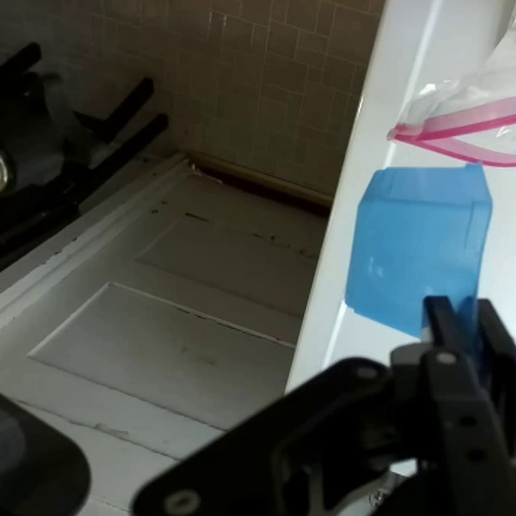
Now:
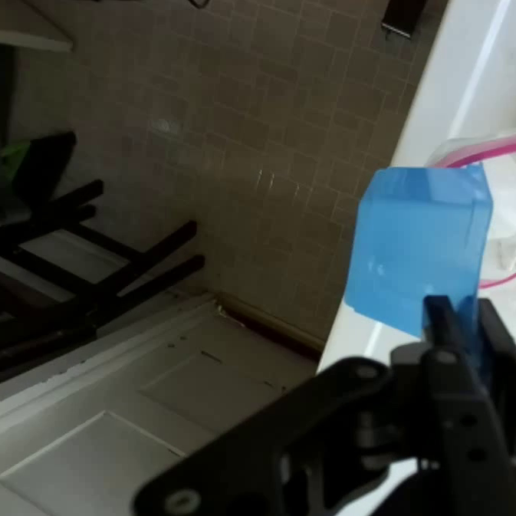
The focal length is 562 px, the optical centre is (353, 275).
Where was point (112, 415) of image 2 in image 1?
[116, 285]
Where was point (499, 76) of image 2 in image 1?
out of view
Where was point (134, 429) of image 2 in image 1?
[141, 296]
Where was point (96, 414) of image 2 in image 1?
[102, 287]
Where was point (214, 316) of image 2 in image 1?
[189, 176]
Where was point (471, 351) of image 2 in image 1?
on the gripper
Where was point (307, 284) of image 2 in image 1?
[279, 133]
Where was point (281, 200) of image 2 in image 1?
[237, 44]
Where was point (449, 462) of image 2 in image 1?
on the gripper
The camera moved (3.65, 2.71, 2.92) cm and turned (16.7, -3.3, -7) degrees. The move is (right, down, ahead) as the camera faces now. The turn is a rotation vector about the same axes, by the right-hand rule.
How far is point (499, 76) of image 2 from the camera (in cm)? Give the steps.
Same point in image 1: out of view, so can't triangulate
Depth by eye ≈ 40.3 cm
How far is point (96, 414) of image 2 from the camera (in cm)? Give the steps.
Same point in image 1: (102, 287)
Lens distortion: small
With the camera's turn undone = (102, 287) rotated by (-16.7, 3.3, 7) degrees = (121, 424)
Shift in x = 121 − 96 = 25 px
Pixels from centre = 121 − 353 = -232 px
Depth = (focal length × move right − pixels from centre × move ahead) ÷ shift = (562 × 3.65 − (-232) × 2.92) ÷ 25 = (2051.3 − (-677.44)) ÷ 25 = 2728.74 ÷ 25 = 109.1 cm
